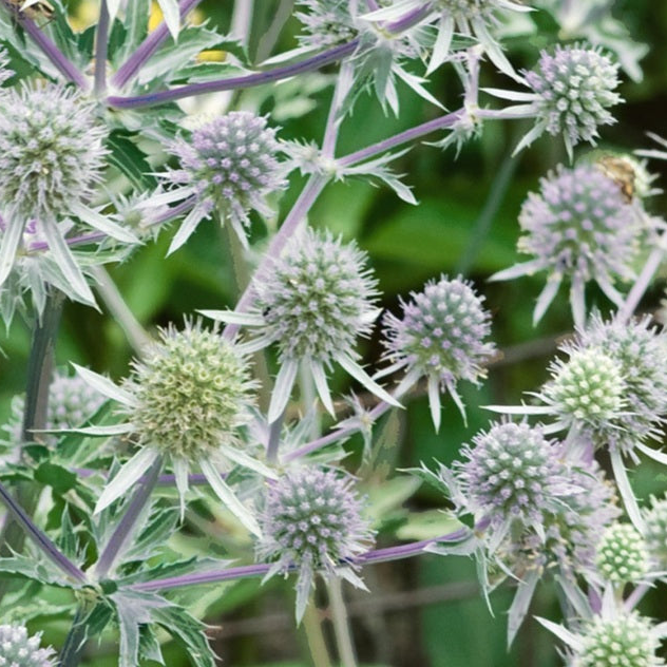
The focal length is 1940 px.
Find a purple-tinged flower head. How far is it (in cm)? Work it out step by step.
Pixel: (313, 528)
Edges: (300, 618), (313, 465)
Size in pixels = sqrt((313 - 300)^2 + (618 - 465)^2) = 154 px
True size: about 2.1 cm
Depth = focal length * true size / size in pixels = 1940 * 2.1 / 154 = 26.5 cm
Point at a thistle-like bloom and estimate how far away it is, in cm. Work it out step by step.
Pixel: (39, 173)
Edges: (35, 89), (54, 281)
Size in pixels = sqrt((54 - 35)^2 + (281 - 89)^2) = 193 px
True size: about 2.6 cm
Depth = focal length * true size / size in pixels = 1940 * 2.6 / 193 = 26.1 cm
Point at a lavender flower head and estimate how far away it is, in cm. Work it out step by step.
Pixel: (576, 235)
Edges: (536, 322), (593, 166)
Size in pixels = sqrt((593 - 536)^2 + (322 - 166)^2) = 166 px
True size: about 2.8 cm
Depth = focal length * true size / size in pixels = 1940 * 2.8 / 166 = 32.7 cm
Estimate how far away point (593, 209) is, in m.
0.325
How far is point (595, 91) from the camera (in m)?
0.277
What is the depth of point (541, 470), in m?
0.263
